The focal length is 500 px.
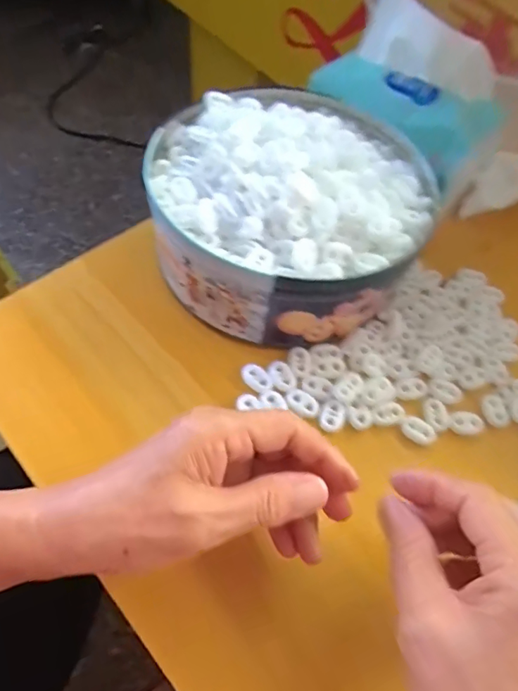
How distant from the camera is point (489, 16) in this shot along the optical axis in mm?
539

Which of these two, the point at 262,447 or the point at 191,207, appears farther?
the point at 191,207

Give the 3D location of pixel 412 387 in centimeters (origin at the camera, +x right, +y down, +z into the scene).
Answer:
(10.5, 2.8, 33.7)

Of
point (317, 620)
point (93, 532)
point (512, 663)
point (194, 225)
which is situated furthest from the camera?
point (194, 225)

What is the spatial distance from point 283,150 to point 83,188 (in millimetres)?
928

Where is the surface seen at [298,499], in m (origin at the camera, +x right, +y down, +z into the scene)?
(0.018, 0.073, 0.233)

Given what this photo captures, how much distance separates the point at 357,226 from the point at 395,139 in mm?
112

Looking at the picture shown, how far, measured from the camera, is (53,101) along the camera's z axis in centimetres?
126.4

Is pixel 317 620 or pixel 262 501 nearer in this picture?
pixel 262 501

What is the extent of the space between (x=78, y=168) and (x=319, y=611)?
115.1 cm

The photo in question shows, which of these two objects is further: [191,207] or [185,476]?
[191,207]

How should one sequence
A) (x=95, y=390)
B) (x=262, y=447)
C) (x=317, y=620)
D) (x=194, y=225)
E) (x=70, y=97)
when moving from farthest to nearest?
(x=70, y=97) > (x=95, y=390) > (x=194, y=225) > (x=317, y=620) > (x=262, y=447)

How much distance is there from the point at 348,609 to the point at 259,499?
10.7cm

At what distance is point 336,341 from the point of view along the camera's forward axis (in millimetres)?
353

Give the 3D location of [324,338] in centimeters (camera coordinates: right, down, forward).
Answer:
(4.6, -0.5, 34.3)

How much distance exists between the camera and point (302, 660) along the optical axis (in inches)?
10.39

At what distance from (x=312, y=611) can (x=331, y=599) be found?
0.040ft

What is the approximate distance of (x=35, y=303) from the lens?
0.356m

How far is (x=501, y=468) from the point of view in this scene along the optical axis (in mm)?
317

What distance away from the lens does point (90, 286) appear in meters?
0.363

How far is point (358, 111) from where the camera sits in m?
0.381

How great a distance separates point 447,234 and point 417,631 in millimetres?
325

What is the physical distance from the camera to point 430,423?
329 millimetres
